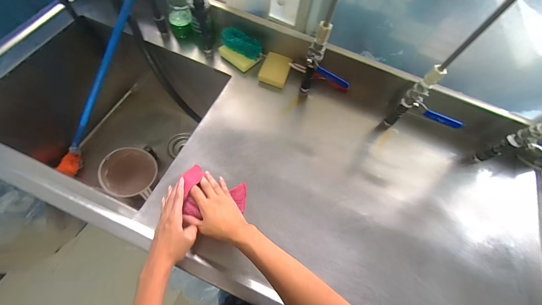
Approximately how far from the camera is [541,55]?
1.060m

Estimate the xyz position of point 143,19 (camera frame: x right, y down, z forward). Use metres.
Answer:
(-0.365, -0.381, 0.693)

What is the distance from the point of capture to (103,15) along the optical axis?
742 mm

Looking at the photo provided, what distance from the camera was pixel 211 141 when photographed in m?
0.595

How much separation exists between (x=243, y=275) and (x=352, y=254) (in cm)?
23.3

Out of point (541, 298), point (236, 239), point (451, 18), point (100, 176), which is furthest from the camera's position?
point (451, 18)

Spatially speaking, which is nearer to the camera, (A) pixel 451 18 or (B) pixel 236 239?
(B) pixel 236 239

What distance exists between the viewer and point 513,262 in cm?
53.1

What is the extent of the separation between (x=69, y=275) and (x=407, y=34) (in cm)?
193.7

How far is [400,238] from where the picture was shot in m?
0.536

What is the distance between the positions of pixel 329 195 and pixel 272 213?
0.141m

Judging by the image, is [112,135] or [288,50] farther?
[112,135]

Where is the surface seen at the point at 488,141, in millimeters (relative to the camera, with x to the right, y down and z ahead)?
(580, -30, 644)

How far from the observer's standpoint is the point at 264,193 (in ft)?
1.833

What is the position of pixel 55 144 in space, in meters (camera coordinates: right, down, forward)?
(-0.787, -0.028, 0.880)

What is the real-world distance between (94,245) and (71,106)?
28.90 inches

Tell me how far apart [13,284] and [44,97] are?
0.927 meters

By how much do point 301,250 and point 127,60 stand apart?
3.050ft

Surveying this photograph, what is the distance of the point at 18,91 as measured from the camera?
0.704 m

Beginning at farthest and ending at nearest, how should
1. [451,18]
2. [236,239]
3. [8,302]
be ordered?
1. [8,302]
2. [451,18]
3. [236,239]

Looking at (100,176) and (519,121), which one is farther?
(100,176)

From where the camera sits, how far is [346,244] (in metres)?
0.527

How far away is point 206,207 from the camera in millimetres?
477
